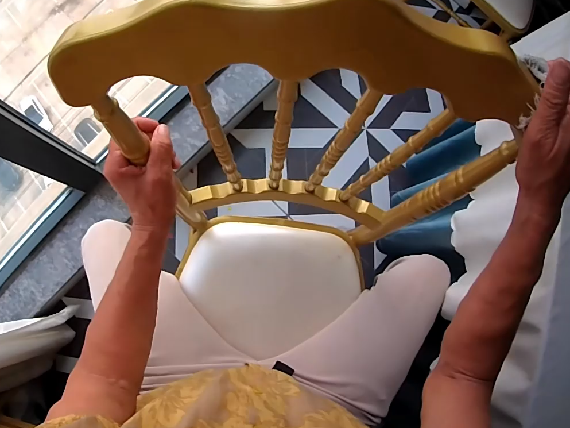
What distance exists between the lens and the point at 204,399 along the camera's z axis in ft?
1.007

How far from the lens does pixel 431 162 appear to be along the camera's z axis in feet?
3.038

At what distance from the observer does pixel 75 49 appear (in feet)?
0.578

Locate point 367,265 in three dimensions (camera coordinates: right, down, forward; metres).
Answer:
(0.262, 0.166, 1.088)

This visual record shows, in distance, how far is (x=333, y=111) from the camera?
1.140 meters

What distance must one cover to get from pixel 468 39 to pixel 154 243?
14.06 inches

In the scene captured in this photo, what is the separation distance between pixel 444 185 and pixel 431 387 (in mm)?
238

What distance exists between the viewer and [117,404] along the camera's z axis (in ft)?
1.009

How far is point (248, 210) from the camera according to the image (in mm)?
1116

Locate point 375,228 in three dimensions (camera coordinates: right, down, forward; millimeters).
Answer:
(150, 26, 570)

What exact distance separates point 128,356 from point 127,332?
3.1 cm

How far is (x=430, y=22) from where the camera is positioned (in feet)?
0.664

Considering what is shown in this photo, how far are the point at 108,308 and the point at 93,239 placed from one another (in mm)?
313

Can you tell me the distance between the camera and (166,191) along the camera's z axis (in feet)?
1.131

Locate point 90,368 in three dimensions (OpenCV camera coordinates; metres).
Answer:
(-0.209, 0.186, 0.329)

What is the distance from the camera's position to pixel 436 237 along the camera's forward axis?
28.54 inches
